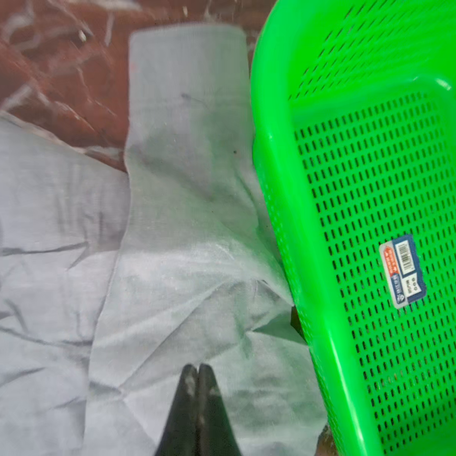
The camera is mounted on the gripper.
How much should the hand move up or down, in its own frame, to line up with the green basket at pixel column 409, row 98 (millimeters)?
up: 82 millimetres
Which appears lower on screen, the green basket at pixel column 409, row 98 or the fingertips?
the fingertips
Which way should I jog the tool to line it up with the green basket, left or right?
right
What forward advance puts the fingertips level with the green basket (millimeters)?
around 187 millimetres
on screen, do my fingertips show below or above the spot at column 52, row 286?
below
